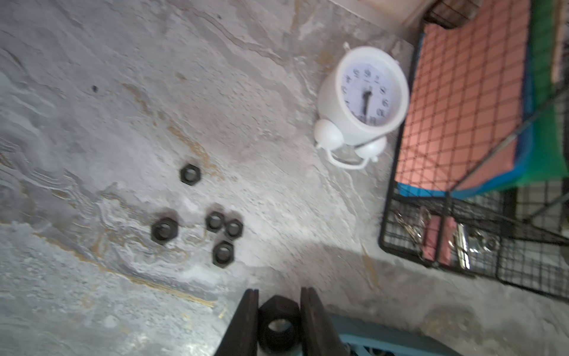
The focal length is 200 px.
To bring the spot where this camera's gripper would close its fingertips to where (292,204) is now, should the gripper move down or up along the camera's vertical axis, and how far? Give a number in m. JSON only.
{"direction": "up", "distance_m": 0.027}

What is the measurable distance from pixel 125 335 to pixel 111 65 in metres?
0.231

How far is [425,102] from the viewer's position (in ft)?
0.767

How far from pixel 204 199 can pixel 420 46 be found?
32.4cm

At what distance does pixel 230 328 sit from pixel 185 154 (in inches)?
6.48

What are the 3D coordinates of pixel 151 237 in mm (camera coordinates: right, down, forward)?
(-112, 45, 175)

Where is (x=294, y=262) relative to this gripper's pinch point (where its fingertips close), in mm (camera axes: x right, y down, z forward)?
(16, 29, 117)

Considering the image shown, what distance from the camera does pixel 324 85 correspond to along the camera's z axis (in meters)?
0.216

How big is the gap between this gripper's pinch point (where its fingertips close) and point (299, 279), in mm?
128

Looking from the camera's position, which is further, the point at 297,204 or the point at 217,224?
the point at 297,204

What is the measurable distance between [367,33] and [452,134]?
15.6 centimetres

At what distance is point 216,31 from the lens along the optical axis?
21.0 cm

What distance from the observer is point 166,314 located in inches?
7.22

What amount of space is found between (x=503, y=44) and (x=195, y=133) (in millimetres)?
283

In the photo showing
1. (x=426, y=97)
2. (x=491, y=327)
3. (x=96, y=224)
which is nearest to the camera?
(x=96, y=224)

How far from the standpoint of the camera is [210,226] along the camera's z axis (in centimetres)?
19.1

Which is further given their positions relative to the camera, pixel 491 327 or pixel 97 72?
pixel 491 327

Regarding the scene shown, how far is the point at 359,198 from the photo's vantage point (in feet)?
0.766

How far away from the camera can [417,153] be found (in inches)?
8.91

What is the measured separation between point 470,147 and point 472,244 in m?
0.149

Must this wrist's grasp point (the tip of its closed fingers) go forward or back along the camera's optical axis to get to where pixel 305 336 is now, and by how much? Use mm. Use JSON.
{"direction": "back", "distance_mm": 27}

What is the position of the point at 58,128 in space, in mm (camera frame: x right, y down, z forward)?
(-194, -45, 175)

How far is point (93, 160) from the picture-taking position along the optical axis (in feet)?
0.588

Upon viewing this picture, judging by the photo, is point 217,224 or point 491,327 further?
point 491,327

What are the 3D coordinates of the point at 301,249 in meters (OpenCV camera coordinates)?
(0.024, 0.068, 0.215)

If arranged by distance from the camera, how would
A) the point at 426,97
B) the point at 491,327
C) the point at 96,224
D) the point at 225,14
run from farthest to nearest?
the point at 491,327
the point at 426,97
the point at 225,14
the point at 96,224

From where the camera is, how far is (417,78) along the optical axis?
25.1 cm
